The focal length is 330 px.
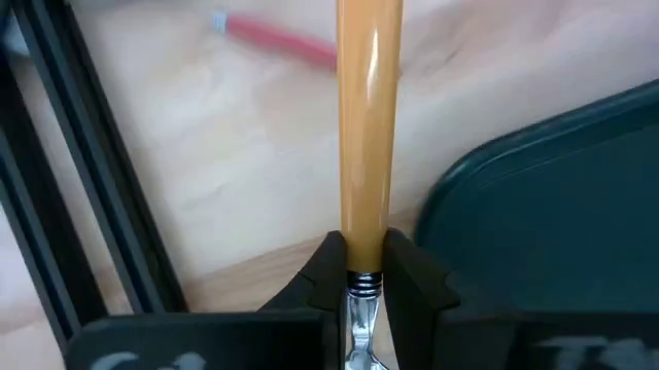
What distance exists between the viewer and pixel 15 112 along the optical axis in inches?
8.14

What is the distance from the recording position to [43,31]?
0.200 m

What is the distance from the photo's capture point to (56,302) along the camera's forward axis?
20.7 cm

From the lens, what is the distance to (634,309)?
0.178 meters

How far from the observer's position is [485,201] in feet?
0.604

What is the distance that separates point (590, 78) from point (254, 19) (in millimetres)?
188

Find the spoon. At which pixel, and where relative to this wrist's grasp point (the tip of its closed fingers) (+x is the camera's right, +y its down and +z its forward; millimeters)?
[370,123], offset (0, -37, -18)

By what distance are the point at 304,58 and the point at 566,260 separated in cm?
18.6

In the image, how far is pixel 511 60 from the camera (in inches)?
7.05

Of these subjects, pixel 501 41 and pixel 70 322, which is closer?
pixel 501 41

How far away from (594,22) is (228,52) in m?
0.202

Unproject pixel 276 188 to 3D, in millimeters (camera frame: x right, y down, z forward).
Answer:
(-34, 0, 201)

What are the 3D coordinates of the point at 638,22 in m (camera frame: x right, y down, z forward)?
(0.157, -0.086, 0.170)

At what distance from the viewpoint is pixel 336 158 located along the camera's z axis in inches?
7.68

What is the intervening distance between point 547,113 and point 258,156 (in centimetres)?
16.3

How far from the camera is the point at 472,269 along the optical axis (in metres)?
0.187

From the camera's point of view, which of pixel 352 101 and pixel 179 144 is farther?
pixel 179 144

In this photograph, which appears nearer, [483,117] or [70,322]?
[483,117]
